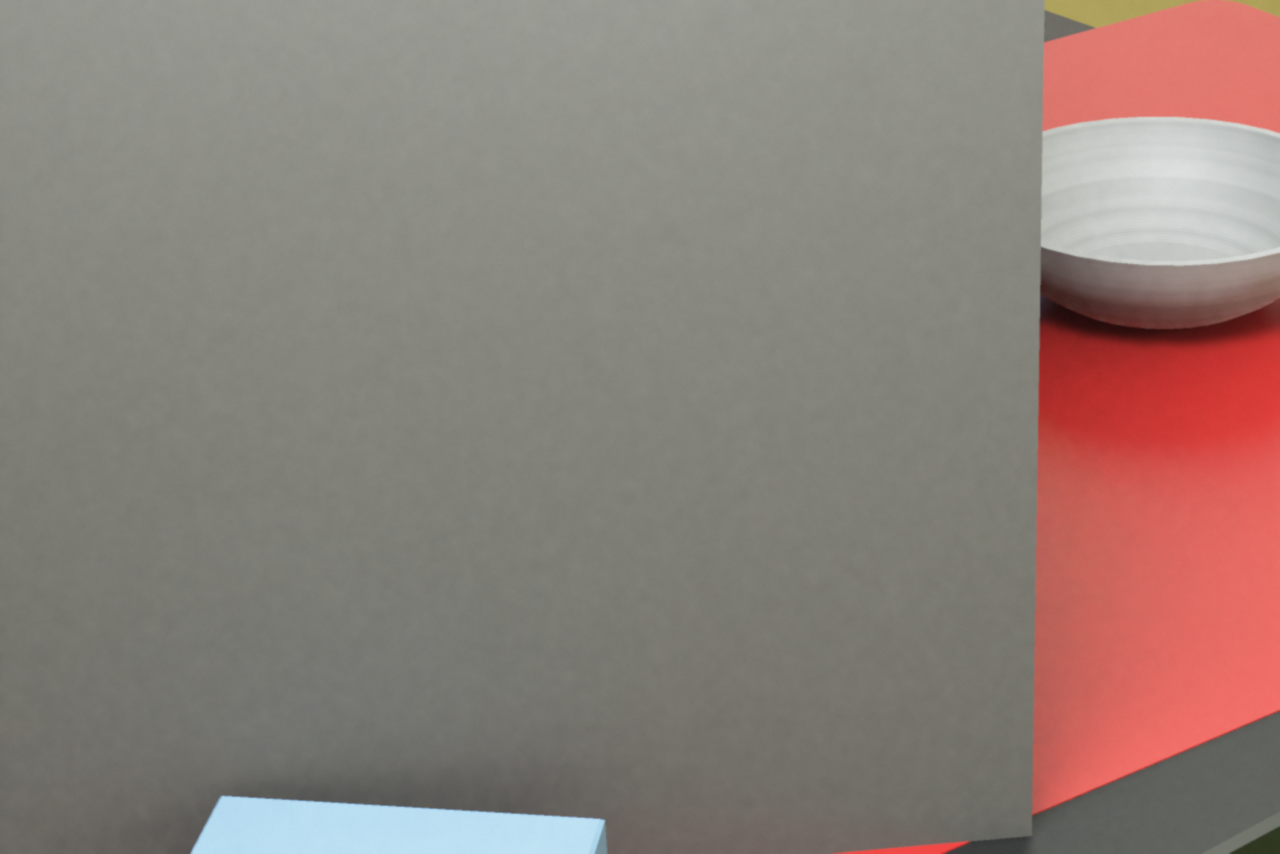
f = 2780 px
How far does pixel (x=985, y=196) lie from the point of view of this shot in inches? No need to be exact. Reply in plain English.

Close to 22 inches.

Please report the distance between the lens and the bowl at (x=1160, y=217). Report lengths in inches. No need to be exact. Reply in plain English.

Close to 36 inches.

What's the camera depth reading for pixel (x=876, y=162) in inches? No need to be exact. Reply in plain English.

About 22 inches.

